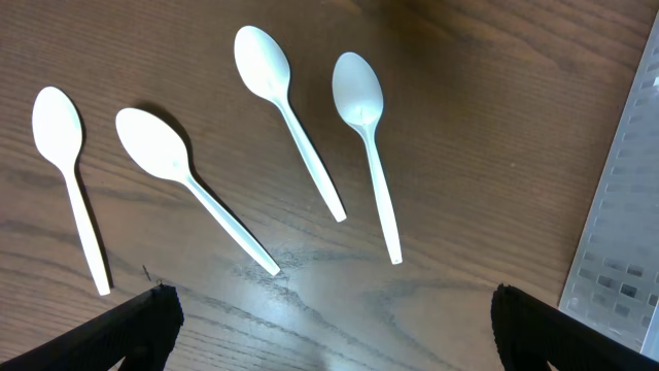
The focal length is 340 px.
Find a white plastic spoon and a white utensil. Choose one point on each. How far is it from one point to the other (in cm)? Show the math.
White plastic spoon: at (151, 142), depth ≈ 25.6 cm
White utensil: at (264, 70), depth ≈ 25.6 cm
Offset across the image ≈ 10.3 cm
Depth offset = 25.6 − 25.6 = 0.0 cm
Total distance = √(offset across the image² + depth offset²) = √(10.3² + 0.0²) = 10.3 cm
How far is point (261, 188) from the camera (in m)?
0.26
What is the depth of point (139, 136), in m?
0.26
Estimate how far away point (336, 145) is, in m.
0.26
